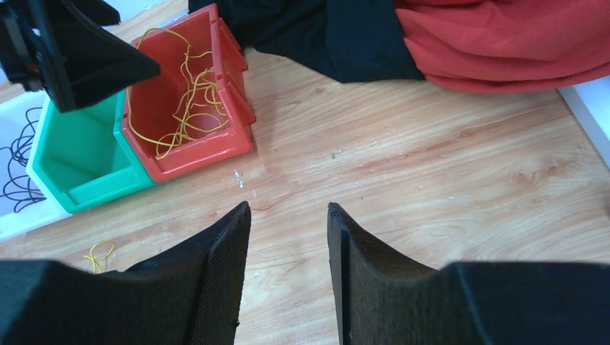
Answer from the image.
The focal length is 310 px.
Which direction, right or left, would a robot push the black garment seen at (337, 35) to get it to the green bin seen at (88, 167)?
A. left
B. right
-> A. left
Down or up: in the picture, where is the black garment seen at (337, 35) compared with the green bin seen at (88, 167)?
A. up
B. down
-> A. up
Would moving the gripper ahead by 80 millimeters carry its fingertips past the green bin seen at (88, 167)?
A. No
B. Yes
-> A. No
